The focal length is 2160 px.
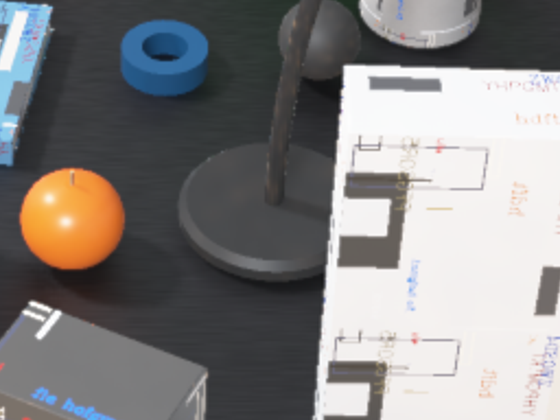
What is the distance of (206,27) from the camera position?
60.90 inches

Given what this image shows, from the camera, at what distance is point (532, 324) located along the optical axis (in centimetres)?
110.4

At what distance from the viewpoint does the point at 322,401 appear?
1.155 metres

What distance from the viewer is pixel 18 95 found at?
145.0 cm

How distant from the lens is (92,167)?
56.36 inches
